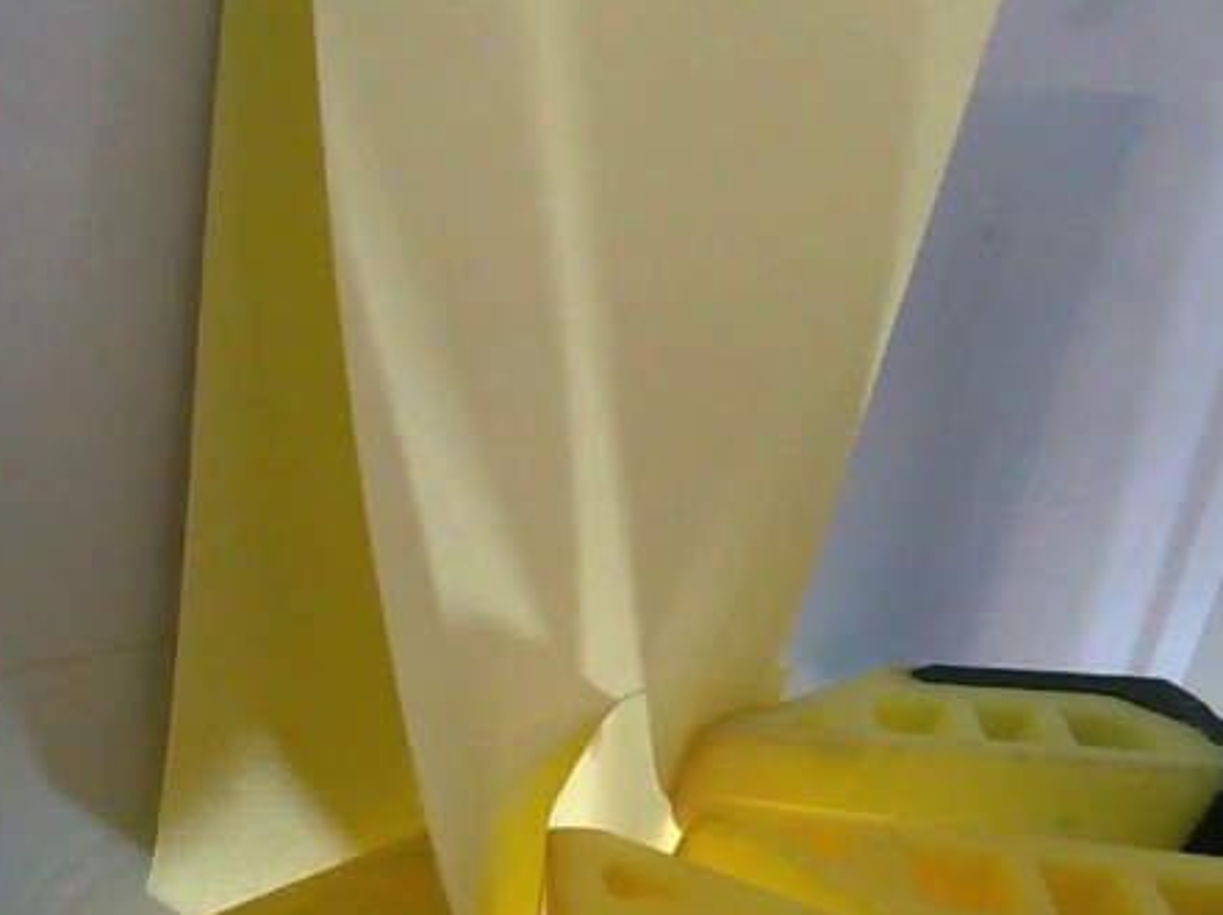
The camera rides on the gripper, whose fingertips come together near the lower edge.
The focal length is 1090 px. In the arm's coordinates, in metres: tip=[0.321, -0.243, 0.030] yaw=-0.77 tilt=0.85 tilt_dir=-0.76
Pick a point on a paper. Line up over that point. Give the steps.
Paper: pixel (630, 231)
Going straight down, the gripper lands at: (510, 884)
Error right in the image ≈ 0.028 m
Error up in the image ≈ 0.050 m
Image right, in the arm's axes = (cos(yaw), sin(yaw)) = (cos(-0.77), sin(-0.77)) = (0.718, -0.696)
Image up, in the arm's axes = (-sin(yaw), cos(yaw)) = (0.696, 0.718)
Move = error right * image right + error up * image up = 0.028 * (0.718, -0.696) + 0.050 * (0.696, 0.718) = (0.055, 0.016) m
Goal = tip + move = (0.321, -0.243) + (0.055, 0.016) = (0.376, -0.227) m
Distance to move = sqrt(0.055^2 + 0.016^2) = 0.057 m
Lined up already (within 0.02 m)? 0.057 >= 0.02, so no
